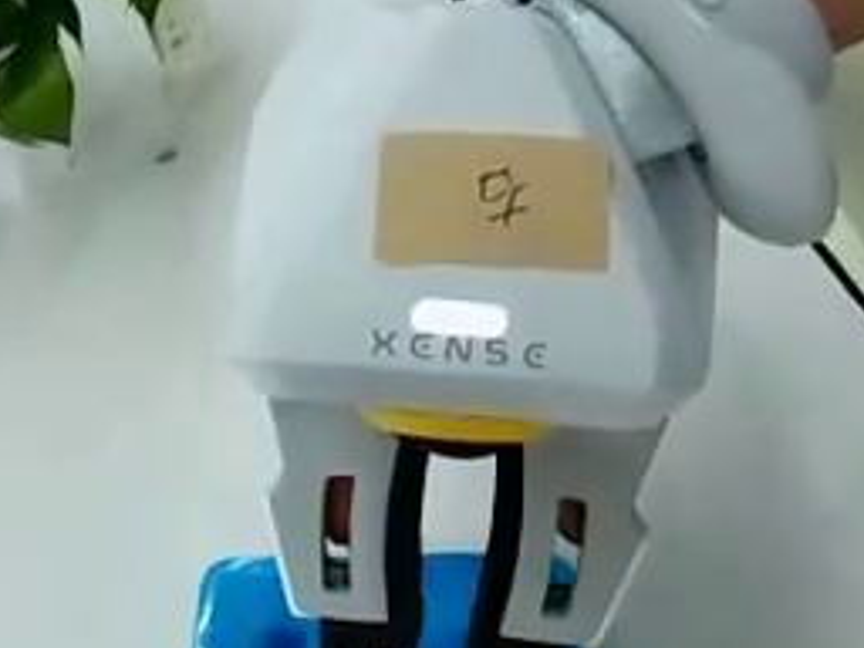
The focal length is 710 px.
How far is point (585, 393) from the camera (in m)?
0.08
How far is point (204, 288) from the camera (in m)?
0.39
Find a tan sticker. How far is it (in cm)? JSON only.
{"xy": [464, 200], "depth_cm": 7.4}
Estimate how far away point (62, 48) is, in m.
0.36
